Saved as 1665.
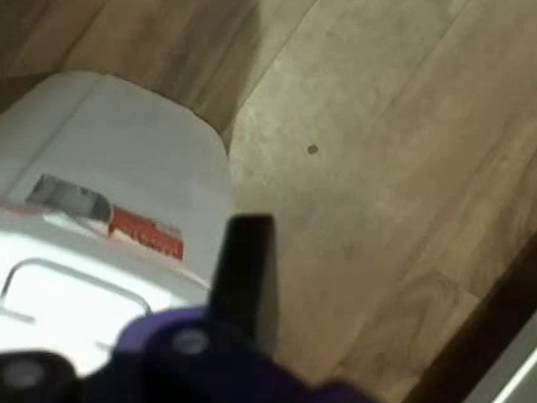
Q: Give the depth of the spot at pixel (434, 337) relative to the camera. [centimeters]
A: Approx. 126.4 cm.
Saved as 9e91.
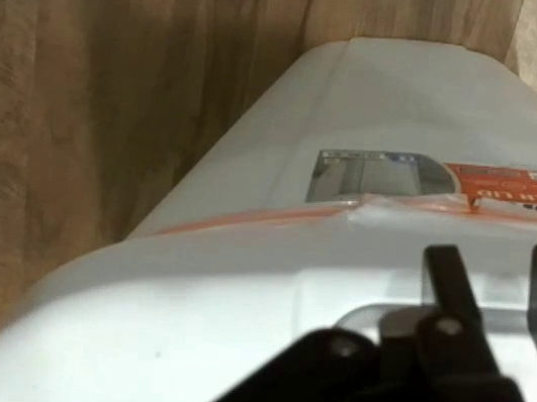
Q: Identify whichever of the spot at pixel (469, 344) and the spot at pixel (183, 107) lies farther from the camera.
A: The spot at pixel (183, 107).
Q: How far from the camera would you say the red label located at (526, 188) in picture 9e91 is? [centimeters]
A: Approx. 28.6 cm.
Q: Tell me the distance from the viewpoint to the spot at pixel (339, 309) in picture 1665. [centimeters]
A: Approx. 124.5 cm.
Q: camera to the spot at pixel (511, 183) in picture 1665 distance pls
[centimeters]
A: Approx. 119.7 cm.
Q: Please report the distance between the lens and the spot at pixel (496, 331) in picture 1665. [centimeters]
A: Approx. 126.3 cm.
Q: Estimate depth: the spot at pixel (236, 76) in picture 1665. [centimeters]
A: Approx. 114.1 cm.
